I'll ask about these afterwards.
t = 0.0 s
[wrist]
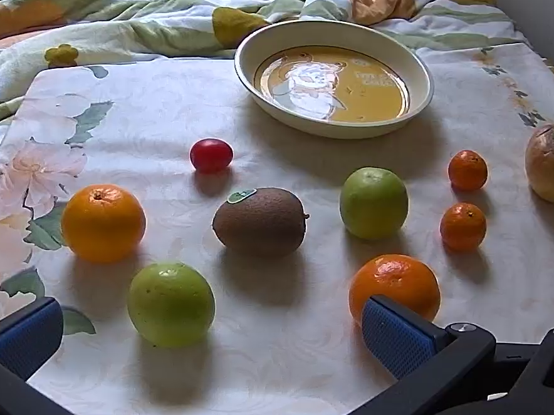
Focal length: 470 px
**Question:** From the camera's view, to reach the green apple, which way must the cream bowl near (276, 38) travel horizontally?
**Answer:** left

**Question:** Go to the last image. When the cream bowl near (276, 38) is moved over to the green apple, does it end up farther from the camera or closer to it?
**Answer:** closer

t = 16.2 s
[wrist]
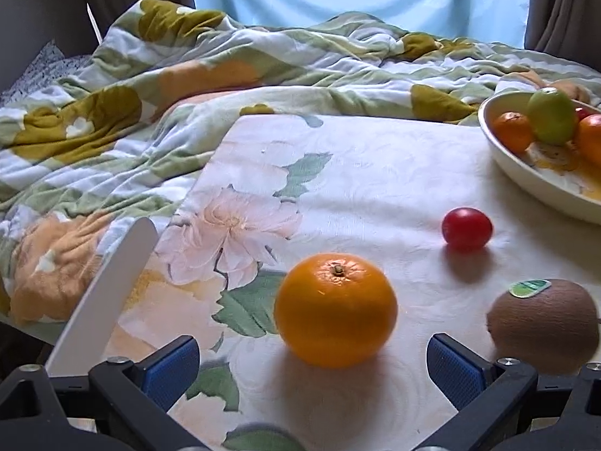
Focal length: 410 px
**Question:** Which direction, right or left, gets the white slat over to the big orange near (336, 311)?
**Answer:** right

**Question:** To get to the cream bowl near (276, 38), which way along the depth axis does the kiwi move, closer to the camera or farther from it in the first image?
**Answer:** farther

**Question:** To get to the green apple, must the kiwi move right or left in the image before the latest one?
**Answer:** left

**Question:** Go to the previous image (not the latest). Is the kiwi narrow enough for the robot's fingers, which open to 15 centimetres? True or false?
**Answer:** True.

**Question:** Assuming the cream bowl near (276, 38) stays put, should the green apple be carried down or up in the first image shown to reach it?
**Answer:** up

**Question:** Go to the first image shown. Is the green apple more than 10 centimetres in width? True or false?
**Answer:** False.

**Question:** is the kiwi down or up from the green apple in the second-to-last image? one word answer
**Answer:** up

